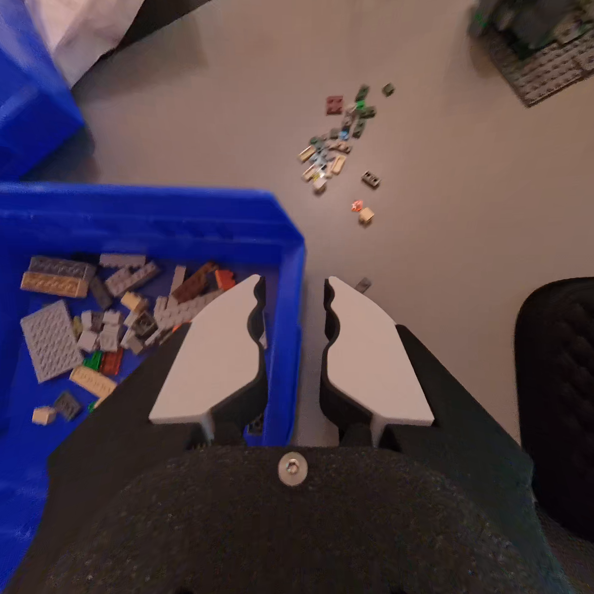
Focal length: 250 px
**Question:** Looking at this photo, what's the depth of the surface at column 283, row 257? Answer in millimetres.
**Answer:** 181

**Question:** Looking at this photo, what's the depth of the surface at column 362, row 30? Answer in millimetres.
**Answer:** 250

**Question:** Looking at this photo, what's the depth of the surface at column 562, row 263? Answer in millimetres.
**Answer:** 203

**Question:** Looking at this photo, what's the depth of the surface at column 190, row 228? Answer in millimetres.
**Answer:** 176

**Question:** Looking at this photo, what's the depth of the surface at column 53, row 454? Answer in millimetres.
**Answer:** 139

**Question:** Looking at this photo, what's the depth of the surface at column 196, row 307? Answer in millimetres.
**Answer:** 224

